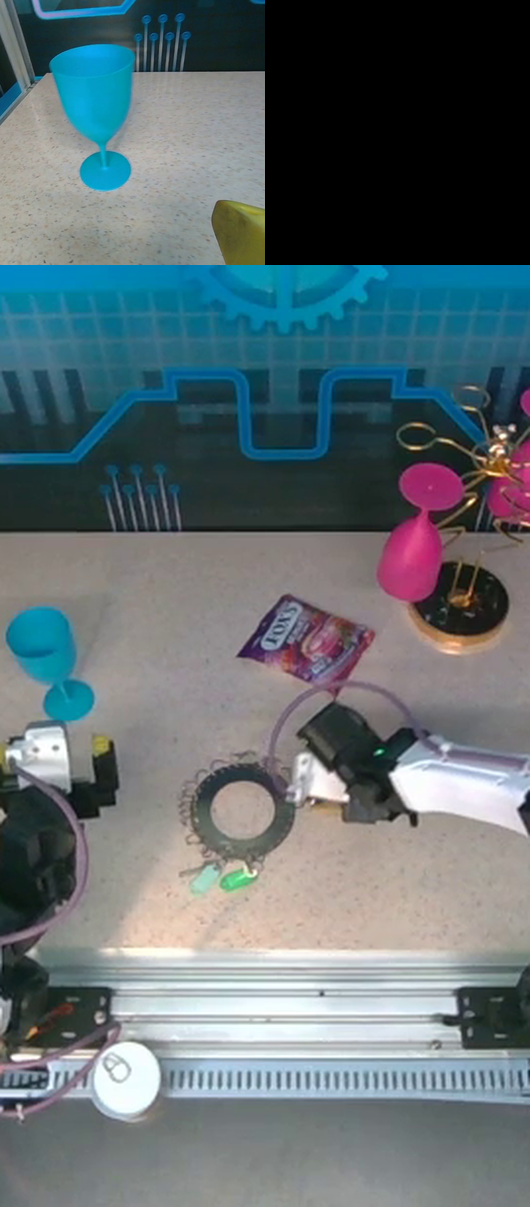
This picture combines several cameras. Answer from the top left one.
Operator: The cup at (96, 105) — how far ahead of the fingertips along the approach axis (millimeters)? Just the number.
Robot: 120
